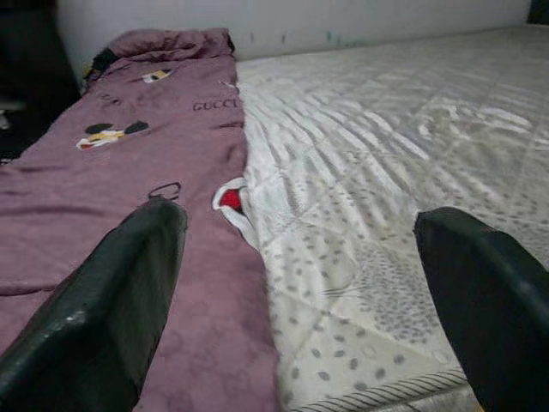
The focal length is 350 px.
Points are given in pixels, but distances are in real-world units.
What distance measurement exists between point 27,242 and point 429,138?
571 mm

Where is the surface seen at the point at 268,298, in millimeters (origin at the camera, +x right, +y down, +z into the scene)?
(-5, 84, 308)

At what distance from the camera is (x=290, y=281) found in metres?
0.321

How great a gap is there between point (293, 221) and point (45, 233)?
0.922 ft

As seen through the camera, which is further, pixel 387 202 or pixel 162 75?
pixel 162 75

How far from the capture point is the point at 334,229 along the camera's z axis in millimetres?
382

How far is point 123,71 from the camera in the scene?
1179 millimetres

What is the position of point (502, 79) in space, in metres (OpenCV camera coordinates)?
(0.529, -0.286, 0.809)

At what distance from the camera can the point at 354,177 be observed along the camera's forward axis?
0.480 meters

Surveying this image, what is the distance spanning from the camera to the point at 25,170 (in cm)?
57.4

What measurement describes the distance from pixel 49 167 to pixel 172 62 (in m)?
0.791

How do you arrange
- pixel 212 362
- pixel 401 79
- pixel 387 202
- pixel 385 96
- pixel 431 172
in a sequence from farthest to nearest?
pixel 401 79
pixel 385 96
pixel 431 172
pixel 387 202
pixel 212 362

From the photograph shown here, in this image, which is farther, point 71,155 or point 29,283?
point 71,155

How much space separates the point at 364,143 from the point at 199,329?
42.8 centimetres

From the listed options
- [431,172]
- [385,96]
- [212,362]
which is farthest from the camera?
[385,96]

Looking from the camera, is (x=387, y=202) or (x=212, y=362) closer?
(x=212, y=362)

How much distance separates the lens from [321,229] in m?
0.384

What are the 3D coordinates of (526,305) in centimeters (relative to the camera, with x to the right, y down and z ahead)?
(4.3, 1.8, 6.0)

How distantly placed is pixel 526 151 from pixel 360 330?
1.336ft

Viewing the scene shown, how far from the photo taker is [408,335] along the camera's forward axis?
26.1 centimetres

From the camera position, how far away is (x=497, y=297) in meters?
0.067

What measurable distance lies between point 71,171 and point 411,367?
538mm

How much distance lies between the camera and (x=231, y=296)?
10.19 inches
